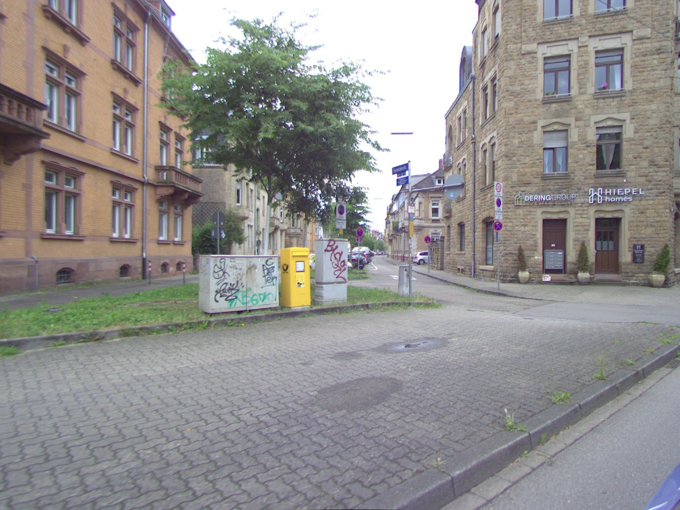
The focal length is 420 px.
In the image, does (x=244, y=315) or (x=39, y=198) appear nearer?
(x=244, y=315)

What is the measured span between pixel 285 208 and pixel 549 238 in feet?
43.6

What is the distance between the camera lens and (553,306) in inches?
483

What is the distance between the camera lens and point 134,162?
20.6 meters

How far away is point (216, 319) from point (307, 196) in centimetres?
767

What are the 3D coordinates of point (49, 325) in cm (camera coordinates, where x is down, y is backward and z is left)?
(98, -625, 417)

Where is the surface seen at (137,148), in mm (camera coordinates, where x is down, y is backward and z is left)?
(-4949, -20849, 9813)

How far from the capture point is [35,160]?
47.1 feet

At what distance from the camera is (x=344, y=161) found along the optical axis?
10.7 metres

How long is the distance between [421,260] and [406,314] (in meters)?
43.1

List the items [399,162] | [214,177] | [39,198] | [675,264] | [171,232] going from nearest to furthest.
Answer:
1. [399,162]
2. [39,198]
3. [675,264]
4. [171,232]
5. [214,177]

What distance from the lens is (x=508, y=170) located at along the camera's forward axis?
20353mm

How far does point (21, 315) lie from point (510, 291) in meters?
15.1

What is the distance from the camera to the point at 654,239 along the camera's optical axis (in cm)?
1824

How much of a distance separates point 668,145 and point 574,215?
469cm

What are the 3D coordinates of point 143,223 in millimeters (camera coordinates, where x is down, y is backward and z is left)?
(-1512, -21292, 9736)

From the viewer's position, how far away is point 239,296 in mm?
8020

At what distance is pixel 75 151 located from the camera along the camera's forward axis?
16354 millimetres

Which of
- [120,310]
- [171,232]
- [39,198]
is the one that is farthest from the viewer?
[171,232]

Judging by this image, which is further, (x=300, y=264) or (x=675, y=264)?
(x=675, y=264)

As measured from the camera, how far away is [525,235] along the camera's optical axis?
66.0 feet

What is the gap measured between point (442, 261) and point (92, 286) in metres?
26.5

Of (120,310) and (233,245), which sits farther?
(233,245)
